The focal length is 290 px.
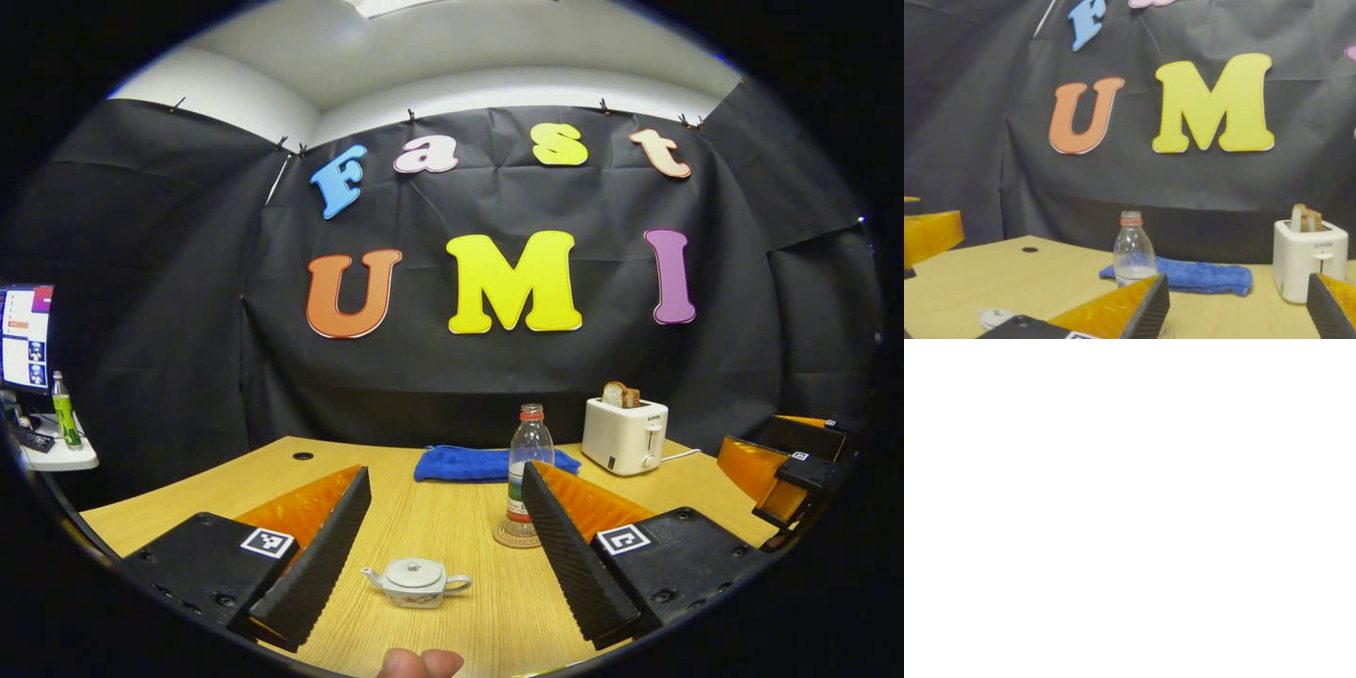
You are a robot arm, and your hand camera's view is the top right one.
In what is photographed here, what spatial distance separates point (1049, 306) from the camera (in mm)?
510

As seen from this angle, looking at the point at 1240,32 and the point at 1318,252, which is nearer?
the point at 1318,252

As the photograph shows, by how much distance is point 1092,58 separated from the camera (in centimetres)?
109.5

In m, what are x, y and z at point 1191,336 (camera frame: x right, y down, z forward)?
(0.069, 0.317, 0.392)

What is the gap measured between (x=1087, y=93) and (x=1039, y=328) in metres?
1.053

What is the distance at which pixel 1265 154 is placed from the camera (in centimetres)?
63.5

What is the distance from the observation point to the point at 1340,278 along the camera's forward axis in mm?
377

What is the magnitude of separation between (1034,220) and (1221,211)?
0.808 m

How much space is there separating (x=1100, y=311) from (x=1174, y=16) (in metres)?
1.041

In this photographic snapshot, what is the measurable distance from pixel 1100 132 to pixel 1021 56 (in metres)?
0.870

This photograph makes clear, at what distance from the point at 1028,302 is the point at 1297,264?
55.0 cm

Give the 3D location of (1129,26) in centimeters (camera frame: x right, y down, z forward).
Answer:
(-5.1, -63.5, 101.1)

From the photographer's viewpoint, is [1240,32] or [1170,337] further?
[1240,32]

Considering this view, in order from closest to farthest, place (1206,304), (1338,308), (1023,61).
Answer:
(1338,308) → (1206,304) → (1023,61)

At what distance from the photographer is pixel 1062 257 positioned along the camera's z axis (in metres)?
0.857

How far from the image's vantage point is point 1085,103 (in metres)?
1.050

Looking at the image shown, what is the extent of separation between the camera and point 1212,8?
2.626ft

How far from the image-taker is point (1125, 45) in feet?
3.267

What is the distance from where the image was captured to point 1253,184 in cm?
64.7

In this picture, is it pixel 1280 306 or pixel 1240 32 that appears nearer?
pixel 1280 306

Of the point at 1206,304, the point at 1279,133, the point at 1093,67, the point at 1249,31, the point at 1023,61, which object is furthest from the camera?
the point at 1023,61

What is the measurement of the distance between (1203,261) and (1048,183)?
0.668 metres

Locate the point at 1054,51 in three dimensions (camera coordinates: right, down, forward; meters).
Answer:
(-0.432, -0.632, 1.287)
